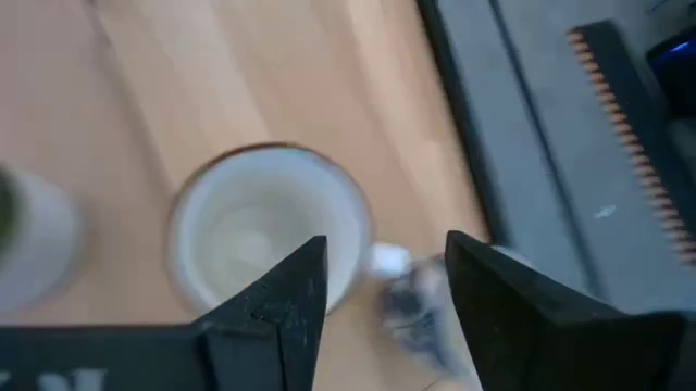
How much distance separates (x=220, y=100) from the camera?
0.29m

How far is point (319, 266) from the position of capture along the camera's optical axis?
0.297 feet

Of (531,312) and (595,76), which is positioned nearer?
(531,312)

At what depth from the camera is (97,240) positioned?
277 mm

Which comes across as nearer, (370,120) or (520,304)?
(520,304)

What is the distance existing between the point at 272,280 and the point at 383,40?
0.41 m

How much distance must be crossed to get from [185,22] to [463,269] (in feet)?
1.05

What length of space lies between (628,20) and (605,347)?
3.24 m

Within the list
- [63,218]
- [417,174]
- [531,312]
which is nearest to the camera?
[531,312]

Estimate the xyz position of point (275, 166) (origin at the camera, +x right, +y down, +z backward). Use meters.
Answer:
(-0.038, -0.016, -0.187)

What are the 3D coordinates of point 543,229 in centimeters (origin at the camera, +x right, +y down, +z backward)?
(88.0, 15.1, -157.7)

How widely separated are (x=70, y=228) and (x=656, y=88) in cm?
298.9

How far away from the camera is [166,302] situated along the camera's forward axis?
28.3 centimetres

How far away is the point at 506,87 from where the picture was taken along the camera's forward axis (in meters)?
1.71

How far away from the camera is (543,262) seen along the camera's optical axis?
1532mm

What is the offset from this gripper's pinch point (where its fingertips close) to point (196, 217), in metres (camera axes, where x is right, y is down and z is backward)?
(-0.082, -0.008, -0.057)

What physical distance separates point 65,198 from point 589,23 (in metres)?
2.83

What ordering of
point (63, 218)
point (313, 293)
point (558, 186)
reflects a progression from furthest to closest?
point (558, 186) → point (63, 218) → point (313, 293)

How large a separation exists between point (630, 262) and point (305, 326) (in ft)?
7.14

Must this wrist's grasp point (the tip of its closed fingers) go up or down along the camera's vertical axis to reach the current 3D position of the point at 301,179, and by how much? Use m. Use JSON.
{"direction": "up", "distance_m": 0.027}

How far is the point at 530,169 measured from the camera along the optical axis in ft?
5.37

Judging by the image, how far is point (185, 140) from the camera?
27.6 cm

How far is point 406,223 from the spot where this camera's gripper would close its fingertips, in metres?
0.22

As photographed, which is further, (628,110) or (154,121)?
(628,110)

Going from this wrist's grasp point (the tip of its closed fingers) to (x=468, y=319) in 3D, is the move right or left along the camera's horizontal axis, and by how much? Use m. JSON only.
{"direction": "right", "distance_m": 0.020}

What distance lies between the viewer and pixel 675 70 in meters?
2.15

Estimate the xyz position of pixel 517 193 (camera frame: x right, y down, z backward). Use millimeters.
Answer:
(759, -10, -1572)
